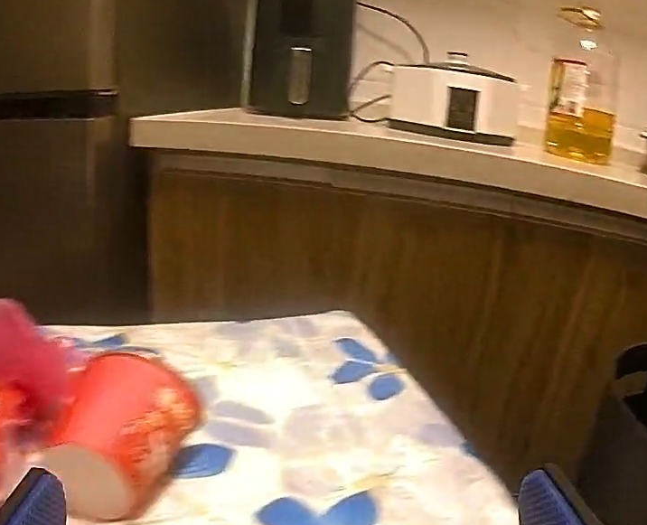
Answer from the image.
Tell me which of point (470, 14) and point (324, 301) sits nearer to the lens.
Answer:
point (324, 301)
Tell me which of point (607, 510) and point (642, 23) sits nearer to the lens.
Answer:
point (607, 510)
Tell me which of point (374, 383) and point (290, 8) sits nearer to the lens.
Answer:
point (374, 383)
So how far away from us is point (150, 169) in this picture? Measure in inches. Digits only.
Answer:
35.9
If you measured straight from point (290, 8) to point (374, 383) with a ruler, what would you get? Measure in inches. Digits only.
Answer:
35.7
